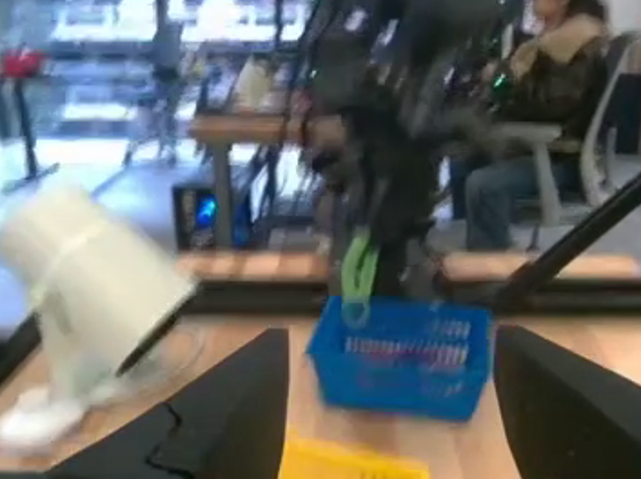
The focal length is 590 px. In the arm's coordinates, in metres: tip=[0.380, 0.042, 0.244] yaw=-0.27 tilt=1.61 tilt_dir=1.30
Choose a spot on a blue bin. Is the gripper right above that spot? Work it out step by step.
Blue bin: at (374, 371)
Where the gripper would land: below the picture
Gap right in the picture ≈ 0.010 m
Gap up in the picture ≈ 0.325 m
Picture right, in the arm's axes = (cos(yaw), sin(yaw)) = (cos(-0.27), sin(-0.27)) = (0.964, -0.267)
Picture up, in the arm's axes = (-sin(yaw), cos(yaw)) = (0.267, 0.964)
Move = gap right × picture right + gap up × picture up = 0.010 × (0.964, -0.267) + 0.325 × (0.267, 0.964) = (0.096, 0.311) m
New position = tip + move = (0.380, 0.042) + (0.096, 0.311) = (0.476, 0.353) m
Length of the move = √(0.096² + 0.311²) = 0.325 m
Lined up (within 0.02 m)? 0.325 ≥ 0.02, so no
